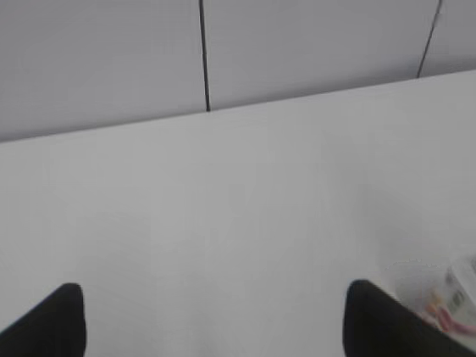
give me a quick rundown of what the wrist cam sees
Mostly an empty pale surface with a grey panelled backdrop behind it. Two dark, blurry gripper fingers poke in at the bottom, and a whitish object is partly cut off at the right edge.
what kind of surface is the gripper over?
It's over a plain, light-coloured flat surface, like a tabletop.
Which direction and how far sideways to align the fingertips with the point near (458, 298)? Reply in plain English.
The horizontal offset in the image from the tool tip to the point near (458, 298) is 20.3cm right.
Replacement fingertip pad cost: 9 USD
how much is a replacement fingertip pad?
A replacement fingertip pad costs 9 USD.
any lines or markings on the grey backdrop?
thin dark vertical seams
